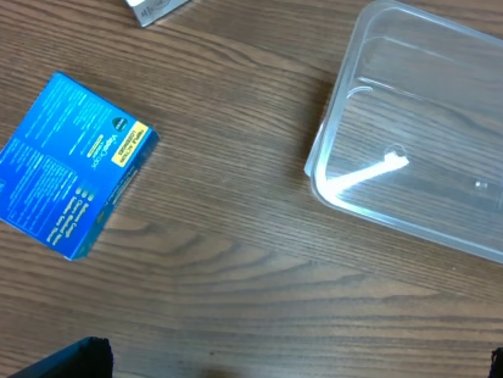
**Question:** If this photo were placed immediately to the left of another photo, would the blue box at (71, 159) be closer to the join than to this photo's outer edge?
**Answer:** No.

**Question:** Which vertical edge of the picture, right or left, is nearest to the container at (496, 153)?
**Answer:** Right.

